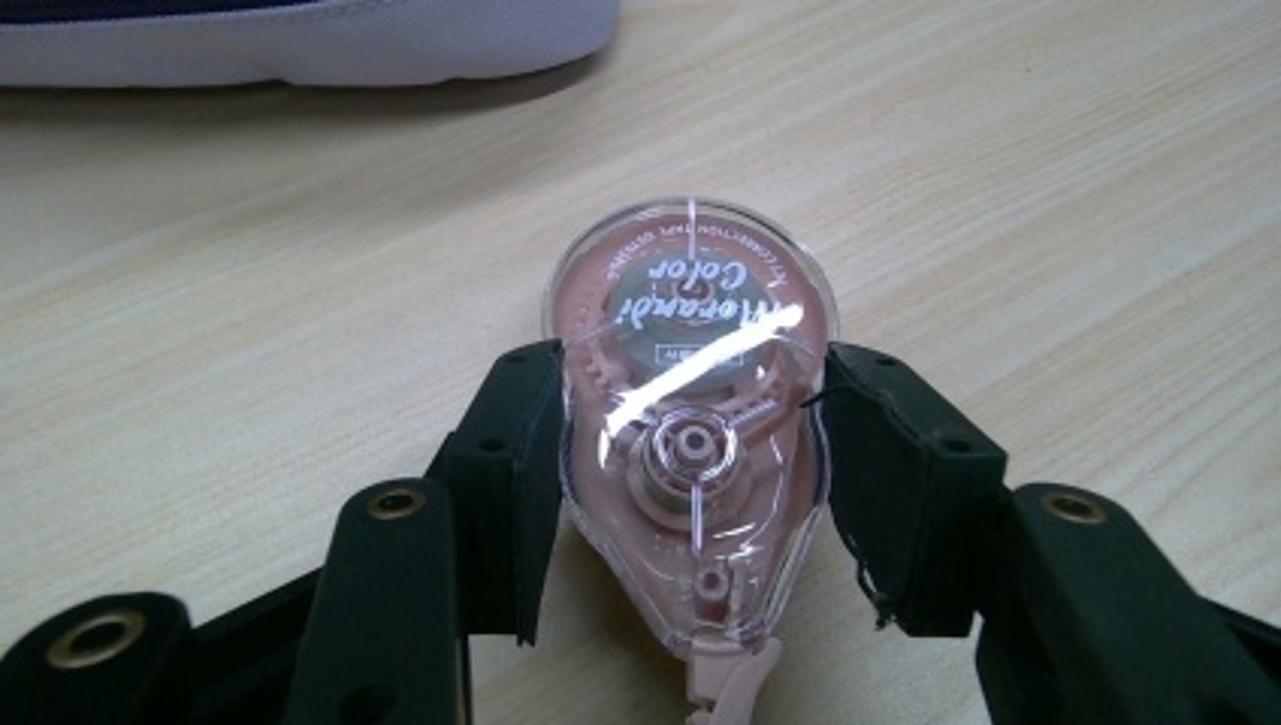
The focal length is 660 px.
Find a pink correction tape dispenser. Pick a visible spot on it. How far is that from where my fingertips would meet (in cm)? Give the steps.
Where the fingertips would meet: pixel (696, 406), depth ≈ 11.4 cm
Pink correction tape dispenser: pixel (690, 315), depth ≈ 9.8 cm
Ahead = object depth - fingertip depth = 9.8 - 11.4 = -1.6 cm
Right of the fingertips ≈ -0.2 cm
Down from the fingertips ≈ -1.4 cm
Total distance = sqrt(ahead^2 + right^2 + down^2) = sqrt((-1.6)^2 + (-0.2)^2 + (-1.4)^2) = 2.1 cm
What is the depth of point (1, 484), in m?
0.120
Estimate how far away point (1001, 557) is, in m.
0.067
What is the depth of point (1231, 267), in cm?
14.8
